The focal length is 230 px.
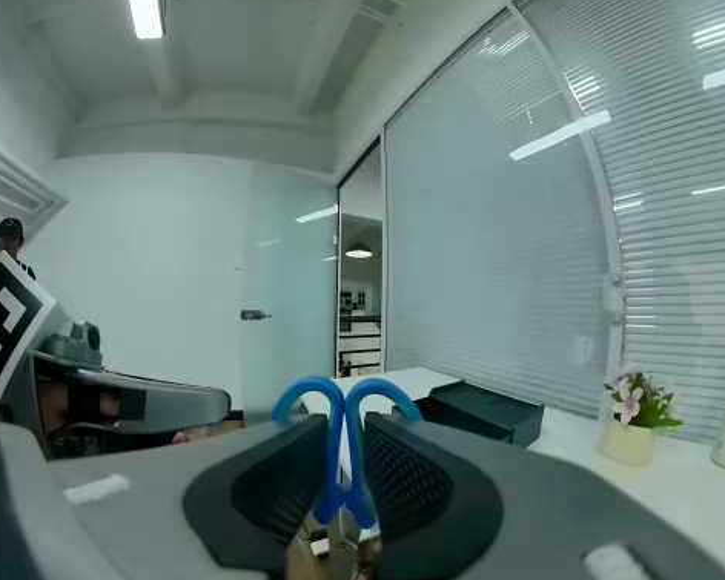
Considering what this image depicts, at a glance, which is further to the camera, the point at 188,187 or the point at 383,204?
the point at 188,187

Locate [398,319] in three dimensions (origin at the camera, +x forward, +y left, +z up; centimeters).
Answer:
(137.4, -21.7, -17.8)

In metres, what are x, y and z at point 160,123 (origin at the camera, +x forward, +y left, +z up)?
(1.694, 2.157, 1.857)

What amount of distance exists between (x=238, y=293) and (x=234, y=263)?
28.6cm

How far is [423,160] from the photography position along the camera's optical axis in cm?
122.2

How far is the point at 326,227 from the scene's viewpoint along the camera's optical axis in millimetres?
2367

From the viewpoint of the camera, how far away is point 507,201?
2.578ft

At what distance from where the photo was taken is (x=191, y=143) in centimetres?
185.7

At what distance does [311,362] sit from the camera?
2.187 m

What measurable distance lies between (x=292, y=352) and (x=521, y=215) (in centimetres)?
200.7

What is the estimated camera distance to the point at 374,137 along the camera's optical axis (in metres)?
1.698

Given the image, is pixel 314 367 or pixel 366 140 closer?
pixel 366 140

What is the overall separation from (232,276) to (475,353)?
194.7 centimetres

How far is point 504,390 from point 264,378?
1857 mm

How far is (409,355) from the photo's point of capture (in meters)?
1.264

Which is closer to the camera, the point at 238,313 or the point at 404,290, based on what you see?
the point at 404,290

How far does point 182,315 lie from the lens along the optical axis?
5.457 ft

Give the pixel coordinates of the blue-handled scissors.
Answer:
[343, 467]
